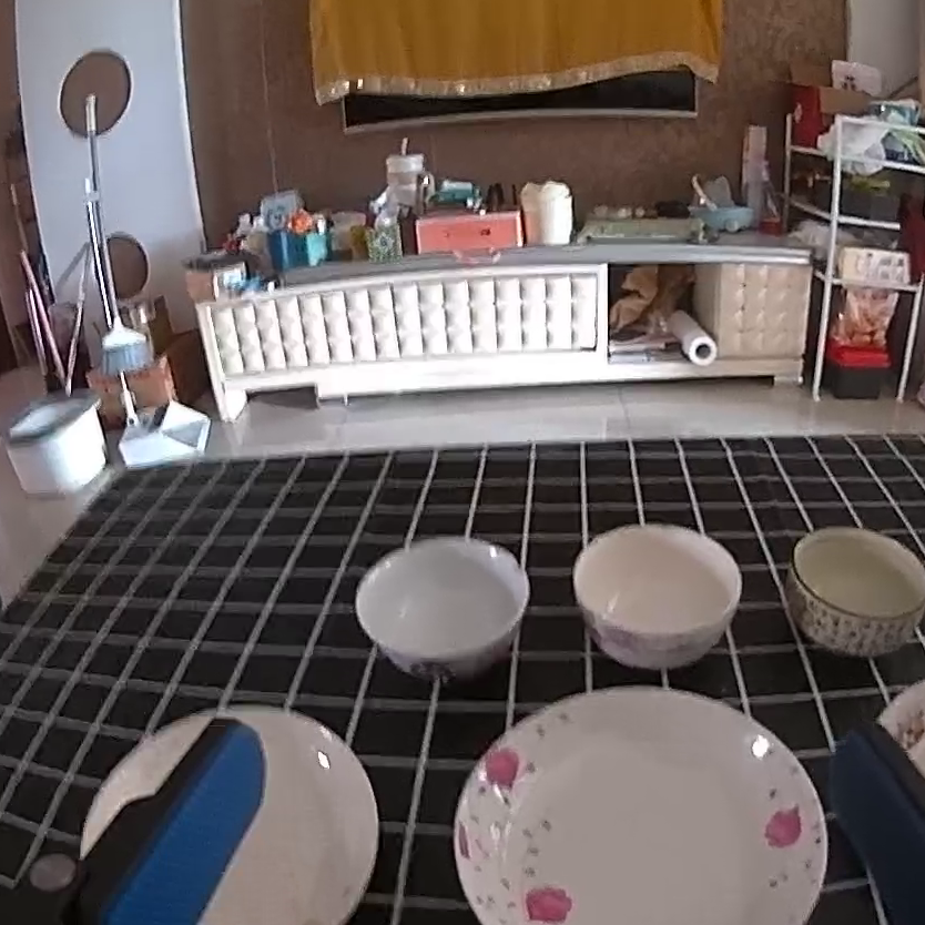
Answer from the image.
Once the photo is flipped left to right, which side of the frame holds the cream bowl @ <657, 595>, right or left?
Left

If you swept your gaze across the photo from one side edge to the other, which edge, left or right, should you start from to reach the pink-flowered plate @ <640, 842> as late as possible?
Left

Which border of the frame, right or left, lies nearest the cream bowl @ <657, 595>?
Right

